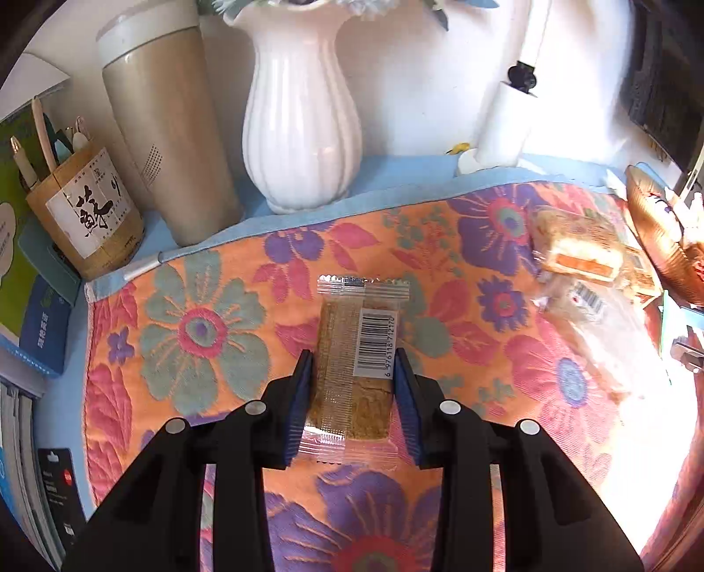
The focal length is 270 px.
- The point at (423, 321) — depth?
- approximately 156 mm
- Could you estimate how far the point at (548, 100) is from the camera?
- approximately 248 mm
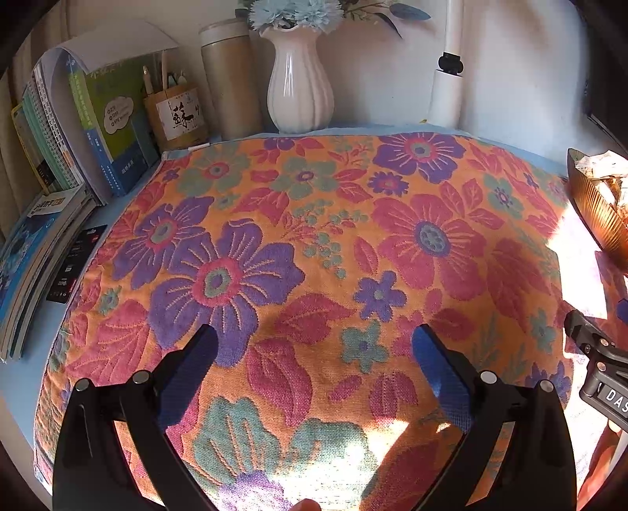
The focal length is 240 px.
- The point at (253, 408) — depth?
- approximately 106 mm
- Could you estimate how far the point at (364, 452) is from the camera?
- approximately 89 mm
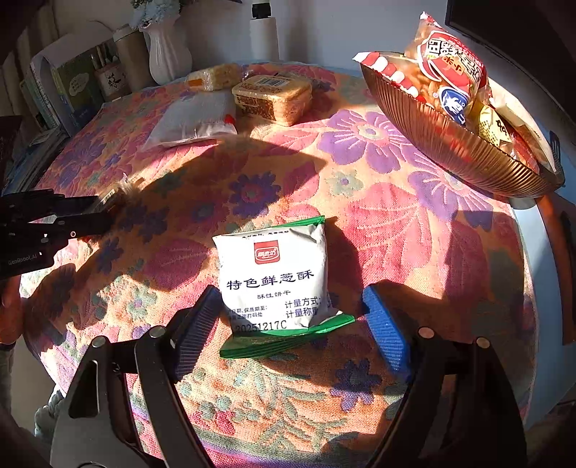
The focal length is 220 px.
- The point at (386, 341) — depth?
- approximately 78 mm
- Could you estimate how far the point at (417, 265) is from the camera?
- approximately 122 mm
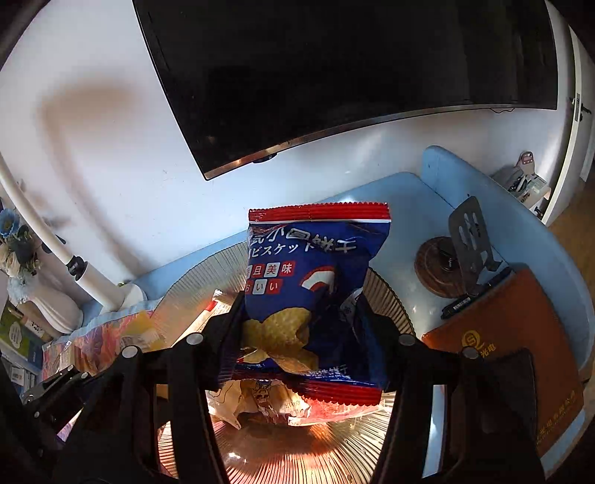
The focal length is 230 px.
- The point at (293, 101) — depth?
- approximately 184 mm
- Could you estimate how far the point at (396, 132) is from the camera?
- approximately 341 mm
